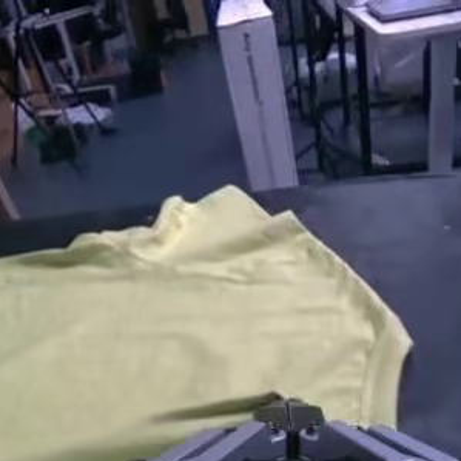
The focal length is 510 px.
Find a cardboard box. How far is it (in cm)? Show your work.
Pixel: (247, 30)
Endpoints: (232, 97), (282, 89)
Apparent size = sqrt((282 - 232)^2 + (97 - 89)^2) = 51 px
Actual size ≈ 10.8 cm
Depth = focal length * actual size / apparent size = 510 * 10.8 / 51 = 108.0 cm
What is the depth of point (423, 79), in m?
3.256
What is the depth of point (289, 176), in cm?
118.5
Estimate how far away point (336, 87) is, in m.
3.552
